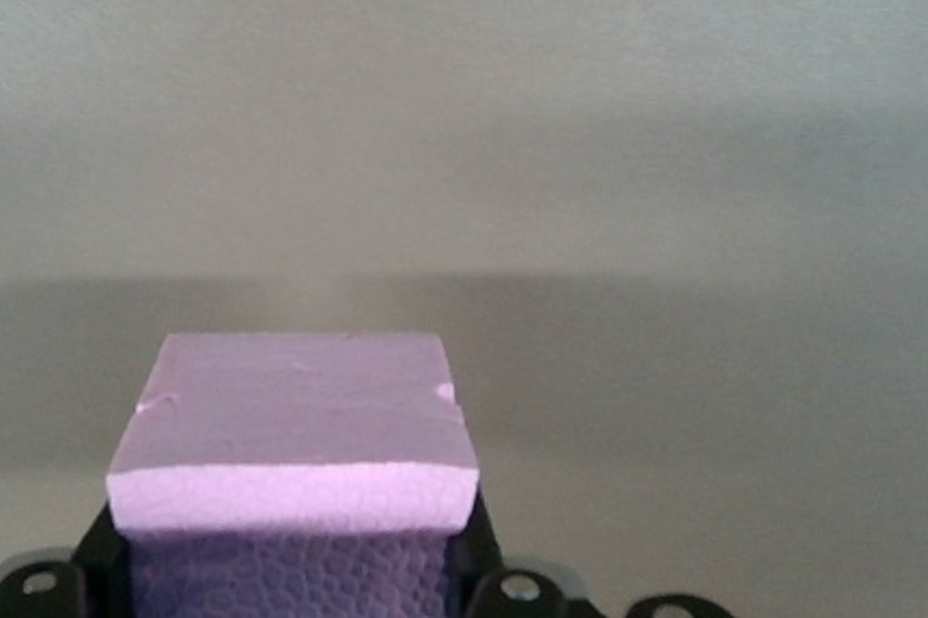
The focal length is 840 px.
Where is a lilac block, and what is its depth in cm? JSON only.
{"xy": [291, 481], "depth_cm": 12.9}
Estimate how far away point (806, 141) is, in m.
0.290
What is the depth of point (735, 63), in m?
0.286
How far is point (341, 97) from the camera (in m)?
0.287
